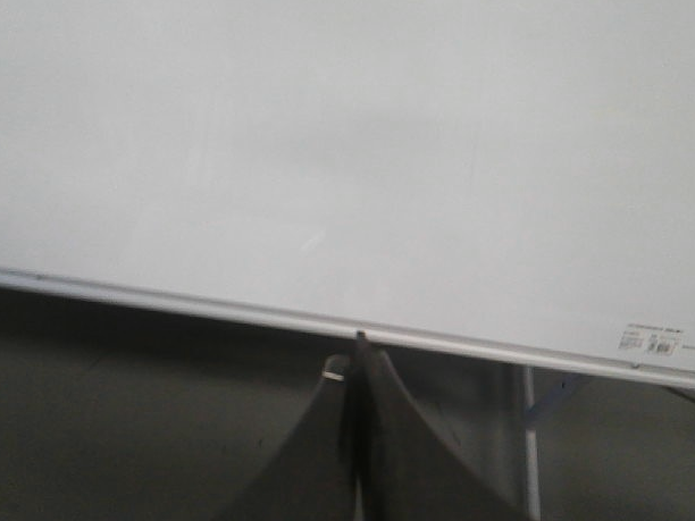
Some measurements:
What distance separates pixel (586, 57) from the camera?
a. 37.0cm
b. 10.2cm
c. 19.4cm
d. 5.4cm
a. 37.0cm
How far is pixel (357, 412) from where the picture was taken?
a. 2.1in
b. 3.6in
b. 3.6in
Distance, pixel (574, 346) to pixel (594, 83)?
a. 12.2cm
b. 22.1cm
b. 22.1cm
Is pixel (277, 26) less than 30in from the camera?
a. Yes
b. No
a. Yes
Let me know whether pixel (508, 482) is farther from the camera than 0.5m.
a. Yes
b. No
a. Yes
